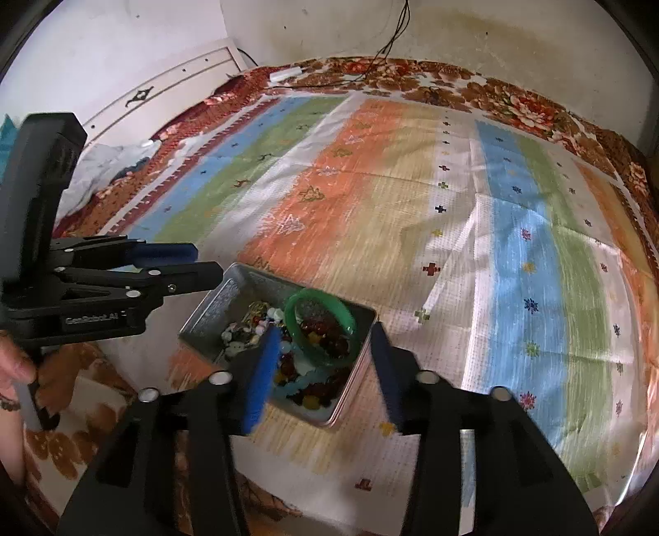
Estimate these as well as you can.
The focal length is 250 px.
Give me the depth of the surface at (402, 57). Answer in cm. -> 72.9 centimetres
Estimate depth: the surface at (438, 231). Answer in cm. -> 30.6 centimetres
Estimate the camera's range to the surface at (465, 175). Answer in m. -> 0.373 metres
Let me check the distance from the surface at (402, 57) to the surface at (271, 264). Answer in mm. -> 1027 millimetres
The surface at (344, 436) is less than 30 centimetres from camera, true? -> yep
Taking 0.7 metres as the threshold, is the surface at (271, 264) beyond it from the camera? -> nope
